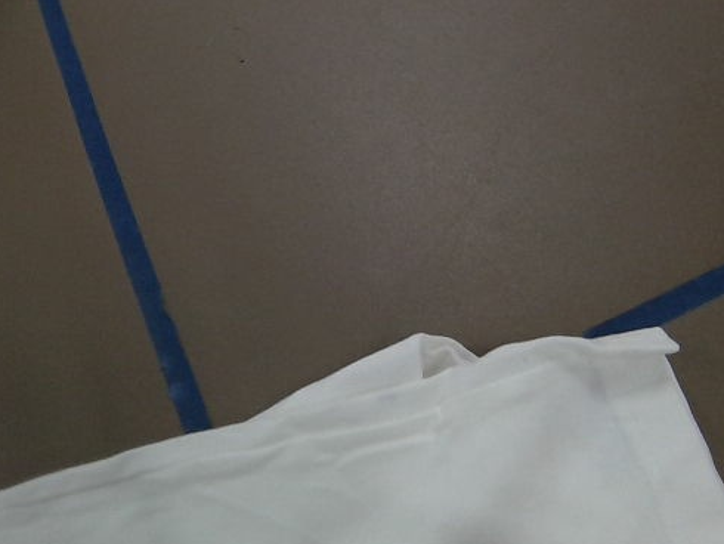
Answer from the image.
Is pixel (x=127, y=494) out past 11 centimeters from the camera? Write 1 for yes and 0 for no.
1

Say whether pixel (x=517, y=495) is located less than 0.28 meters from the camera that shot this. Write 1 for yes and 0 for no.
1

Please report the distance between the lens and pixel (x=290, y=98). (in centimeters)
Roughly 30.5 centimeters.

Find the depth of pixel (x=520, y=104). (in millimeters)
Roughly 290 millimeters.

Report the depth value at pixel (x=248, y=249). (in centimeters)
Roughly 27.4 centimeters.

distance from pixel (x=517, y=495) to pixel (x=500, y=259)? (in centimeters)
Roughly 8.7 centimeters.

